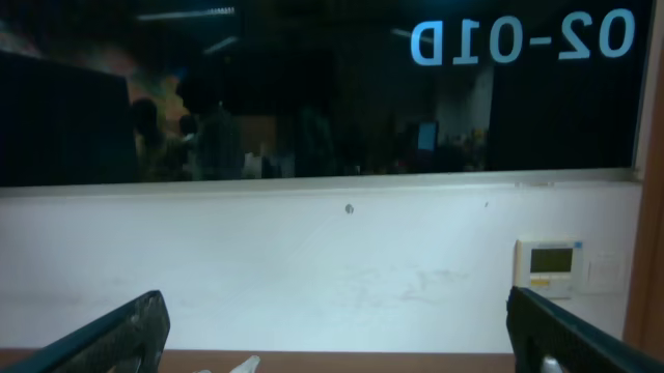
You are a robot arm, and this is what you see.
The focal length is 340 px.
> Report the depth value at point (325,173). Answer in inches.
27.4 inches
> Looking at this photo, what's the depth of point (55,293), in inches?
31.0 inches
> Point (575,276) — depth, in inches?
26.8 inches
